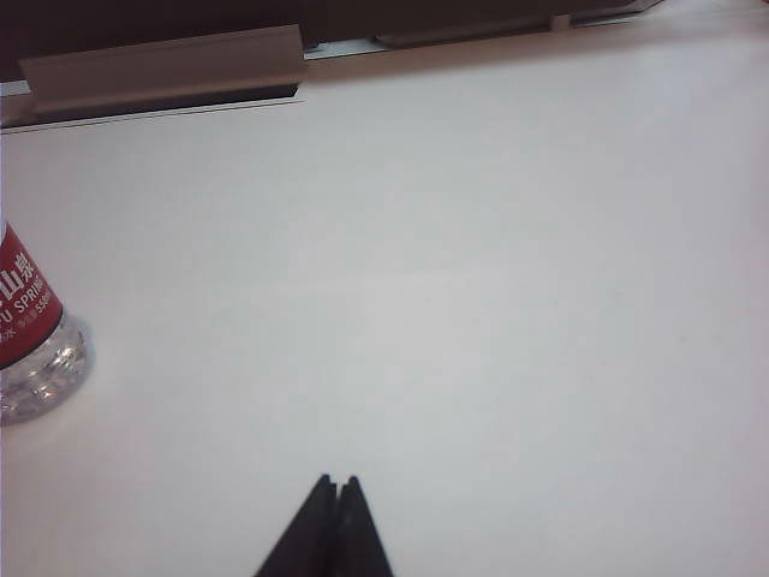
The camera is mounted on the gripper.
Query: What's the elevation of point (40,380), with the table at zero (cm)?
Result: 2.1 cm
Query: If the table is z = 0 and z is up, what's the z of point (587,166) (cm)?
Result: 0.0 cm
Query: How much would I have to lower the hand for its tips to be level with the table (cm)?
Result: 11.6 cm
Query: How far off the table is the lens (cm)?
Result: 20.3 cm
